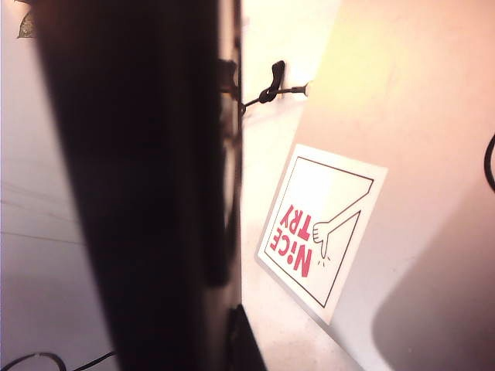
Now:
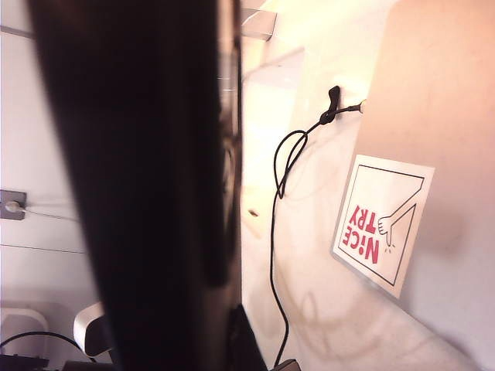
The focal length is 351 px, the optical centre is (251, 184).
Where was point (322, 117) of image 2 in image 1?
[263, 95]
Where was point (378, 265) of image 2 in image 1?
[308, 279]
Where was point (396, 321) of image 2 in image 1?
[322, 346]
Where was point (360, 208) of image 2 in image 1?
[294, 208]
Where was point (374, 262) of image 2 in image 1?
[304, 275]
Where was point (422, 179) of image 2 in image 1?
[371, 181]
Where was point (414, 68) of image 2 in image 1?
[373, 45]
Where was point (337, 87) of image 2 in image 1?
[282, 63]
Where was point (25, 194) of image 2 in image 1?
out of view
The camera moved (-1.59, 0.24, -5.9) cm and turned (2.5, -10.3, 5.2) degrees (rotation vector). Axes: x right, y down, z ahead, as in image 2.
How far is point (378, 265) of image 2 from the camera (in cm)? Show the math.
Same point in image 1: (308, 279)
Lens distortion: small
Corrected for the turn = (308, 279) rotated by (-2.5, 10.3, -5.2) degrees = (386, 292)
Disparity in y = 292 − 265 = 27 px
Pixels from centre = 292 − 184 = 108 px
Depth = (focal length × move down − pixels from centre × move ahead) ÷ disparity = (351 × 0.24 − 108 × (-5.9)) ÷ 27 = (84.24 − (-637.2)) ÷ 27 = 721.44 ÷ 27 = 26.7 cm
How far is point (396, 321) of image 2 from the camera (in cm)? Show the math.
Same point in image 1: (322, 346)
Lens distortion: small
Corrected for the turn = (322, 346) rotated by (-2.5, 10.3, -5.2) degrees = (410, 365)
Disparity in y = 365 − 321 = 44 px
Pixels from centre = 365 − 184 = 181 px
Depth = (focal length × move down − pixels from centre × move ahead) ÷ disparity = (351 × 0.24 − 181 × (-5.9)) ÷ 44 = (84.24 − (-1067.9)) ÷ 44 = 1152.14 ÷ 44 = 26.2 cm
